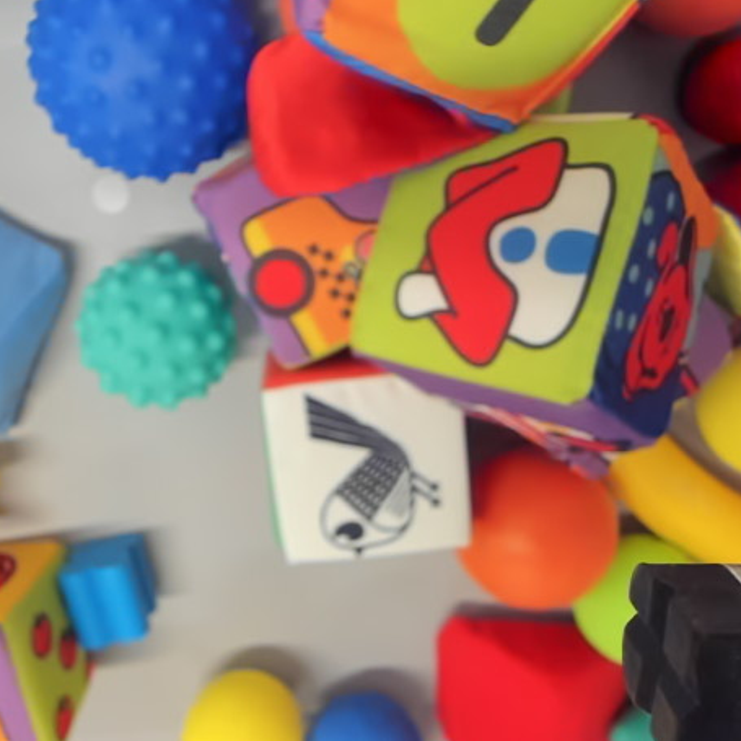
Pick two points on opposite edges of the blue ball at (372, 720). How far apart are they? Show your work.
Actual size ≈ 5.0 cm
Edge pixels: (313, 720), (412, 720)
Size in the image = 412 - 313 = 99 px
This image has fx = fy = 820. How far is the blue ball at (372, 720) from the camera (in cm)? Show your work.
Depth = focal length × actual size / size in the image = 820 × 5.0 / 99 = 41.4 cm
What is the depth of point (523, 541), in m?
0.345
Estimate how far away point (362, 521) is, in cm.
33.4
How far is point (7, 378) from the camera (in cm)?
36.8
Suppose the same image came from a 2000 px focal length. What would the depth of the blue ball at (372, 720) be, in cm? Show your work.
Depth = focal length × actual size / size in the image = 2000 × 5.0 / 99 = 101.0 cm
